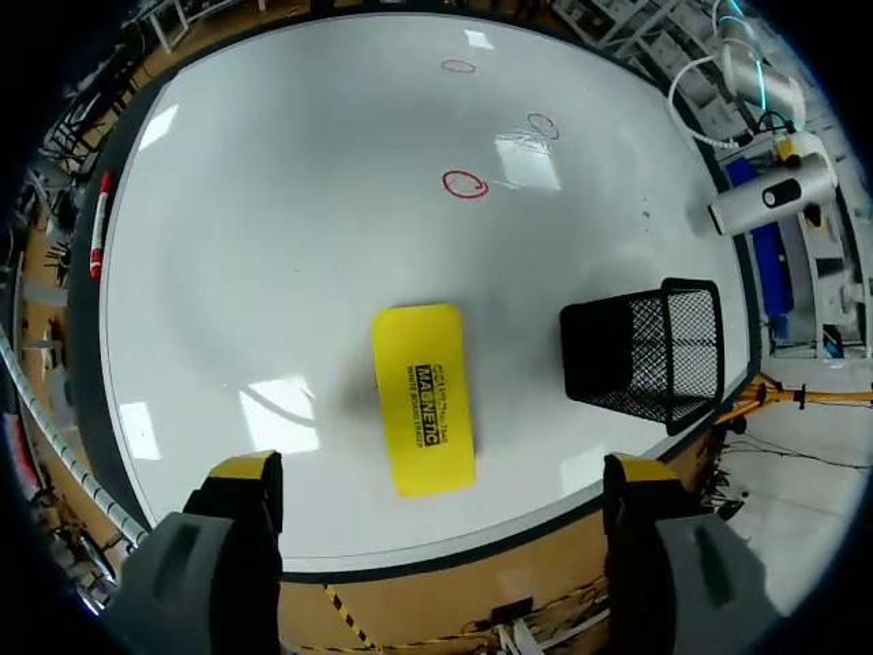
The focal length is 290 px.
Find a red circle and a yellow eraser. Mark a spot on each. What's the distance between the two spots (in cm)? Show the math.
Red circle: at (480, 187), depth ~ 19.2 cm
Yellow eraser: at (416, 340), depth ~ 15.3 cm
Offset across the image ~ 11.9 cm
Depth offset = 19.2 - 15.3 = 3.9 cm
Straight-line distance = sqrt(offset across the image**2 + depth offset**2) = sqrt(11.9**2 + 3.9**2) = 12.5 cm
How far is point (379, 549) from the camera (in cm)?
16.6
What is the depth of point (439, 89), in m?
0.190
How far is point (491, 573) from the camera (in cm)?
18.9
